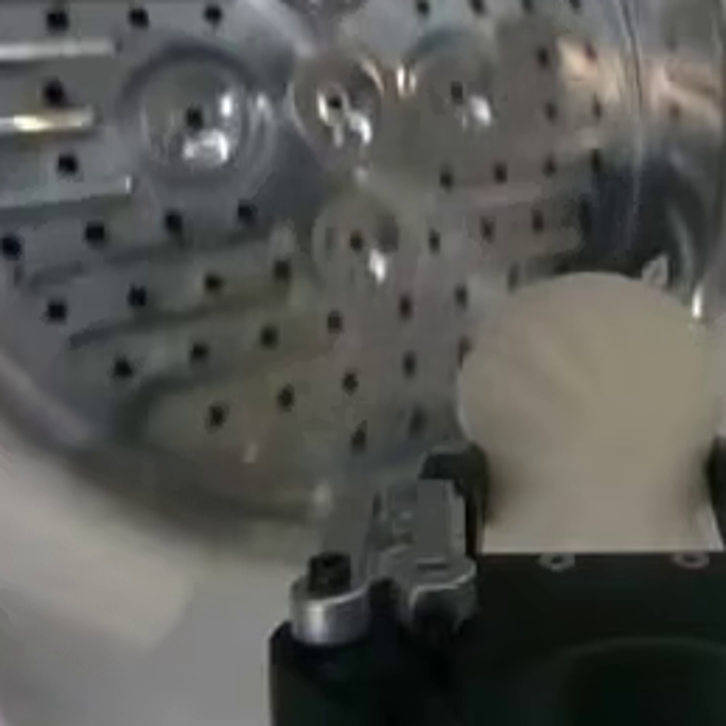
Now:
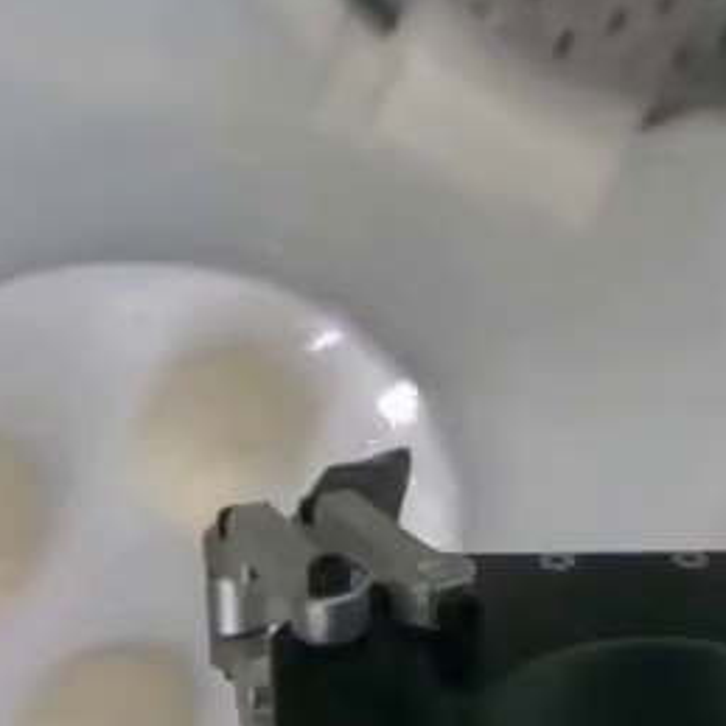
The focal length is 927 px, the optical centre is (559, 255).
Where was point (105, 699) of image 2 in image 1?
out of view
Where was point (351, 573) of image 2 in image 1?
on the gripper
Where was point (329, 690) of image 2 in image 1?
on the gripper
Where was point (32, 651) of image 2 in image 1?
out of view
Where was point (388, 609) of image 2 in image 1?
on the gripper
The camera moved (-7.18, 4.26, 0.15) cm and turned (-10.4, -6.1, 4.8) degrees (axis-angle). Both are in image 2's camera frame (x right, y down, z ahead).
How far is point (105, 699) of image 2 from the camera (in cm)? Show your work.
Match in image 1: out of view, so can't triangulate
Depth: about 42.8 cm
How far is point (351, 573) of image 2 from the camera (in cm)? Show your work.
Match in image 1: it moves with the camera, so can't triangulate
Depth: about 15.5 cm
